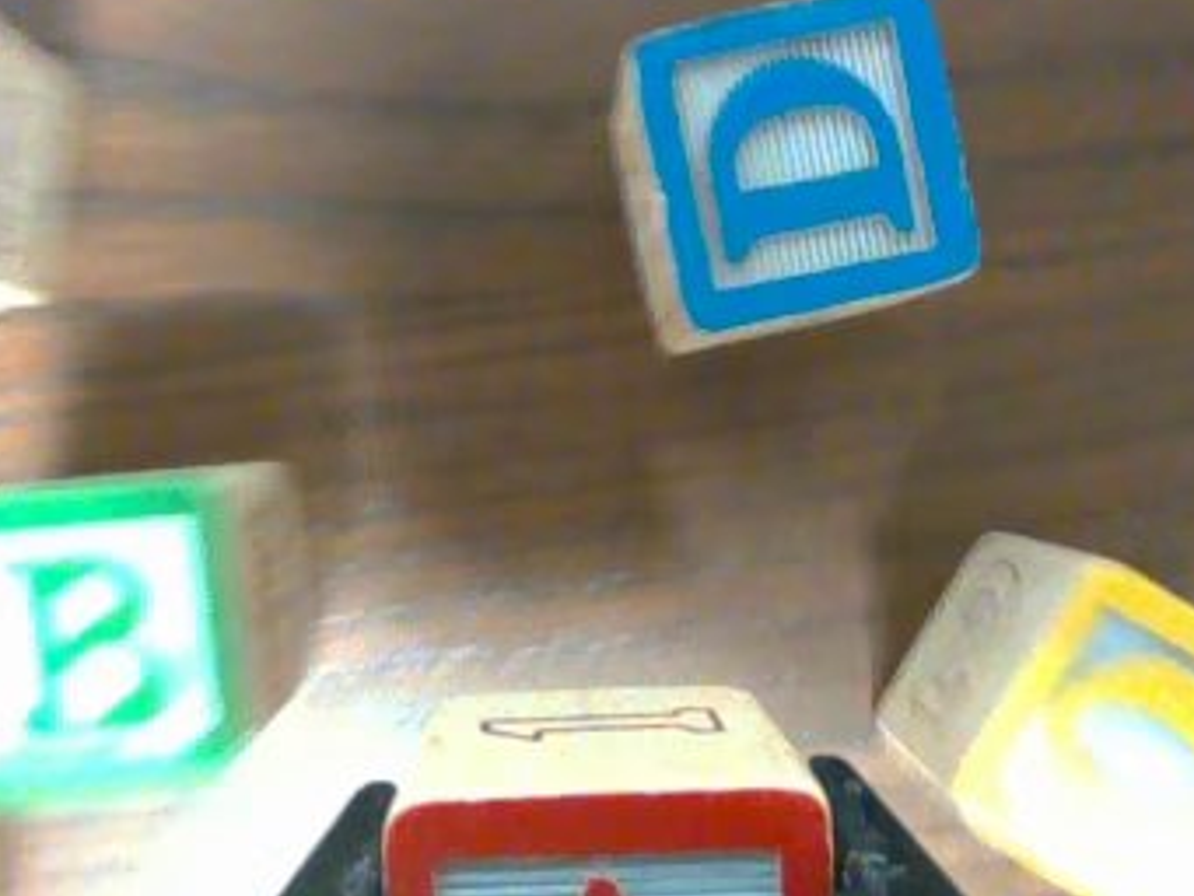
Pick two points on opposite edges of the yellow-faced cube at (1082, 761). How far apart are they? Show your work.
Actual span ≈ 3.1 cm
Endpoints: (1023, 859), (1180, 602)
Span in the image = √((1180 − 1023)² + (859 − 602)²) = 301 px
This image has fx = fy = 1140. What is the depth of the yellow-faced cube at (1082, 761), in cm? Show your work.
Depth = focal length × actual span ÷ span in the image = 1140 × 3.1 ÷ 301 = 11.7 cm
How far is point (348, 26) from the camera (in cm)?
14.1
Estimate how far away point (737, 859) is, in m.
0.074
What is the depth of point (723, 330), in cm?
11.2
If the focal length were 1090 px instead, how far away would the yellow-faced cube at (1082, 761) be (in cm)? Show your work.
Depth = focal length × actual span ÷ span in the image = 1090 × 3.1 ÷ 301 = 11.2 cm
